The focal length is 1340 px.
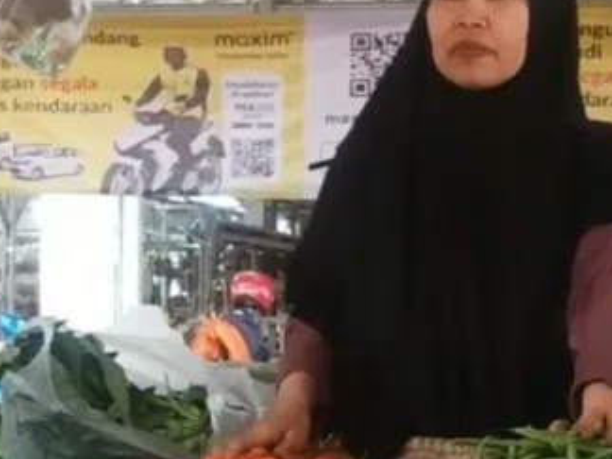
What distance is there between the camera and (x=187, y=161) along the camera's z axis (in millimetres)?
5870

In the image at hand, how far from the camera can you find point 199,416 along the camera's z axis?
3.42 meters

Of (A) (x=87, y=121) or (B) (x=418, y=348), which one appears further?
(A) (x=87, y=121)

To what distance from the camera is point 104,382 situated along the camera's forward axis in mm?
3274

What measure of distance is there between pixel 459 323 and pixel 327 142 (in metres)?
3.04

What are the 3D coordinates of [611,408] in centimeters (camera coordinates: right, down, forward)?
(59, 35, 258)

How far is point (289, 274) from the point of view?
300cm

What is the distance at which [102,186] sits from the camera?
19.4 ft

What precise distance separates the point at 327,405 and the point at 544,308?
52 cm

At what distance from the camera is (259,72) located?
5833 millimetres

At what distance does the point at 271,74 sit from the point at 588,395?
3.41 metres

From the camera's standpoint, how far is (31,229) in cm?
1014

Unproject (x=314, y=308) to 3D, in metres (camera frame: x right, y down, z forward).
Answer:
(0.02, 0.18, 2.98)

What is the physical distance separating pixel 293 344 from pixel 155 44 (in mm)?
3191

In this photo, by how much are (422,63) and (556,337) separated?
0.66m

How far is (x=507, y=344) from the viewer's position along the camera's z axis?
2.82 meters

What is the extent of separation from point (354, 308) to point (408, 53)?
0.57 m

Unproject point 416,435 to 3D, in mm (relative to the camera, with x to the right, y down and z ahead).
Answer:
(236, 440, 2850)

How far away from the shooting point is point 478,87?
9.39 feet

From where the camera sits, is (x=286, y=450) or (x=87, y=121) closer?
(x=286, y=450)

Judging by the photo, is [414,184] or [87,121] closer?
[414,184]
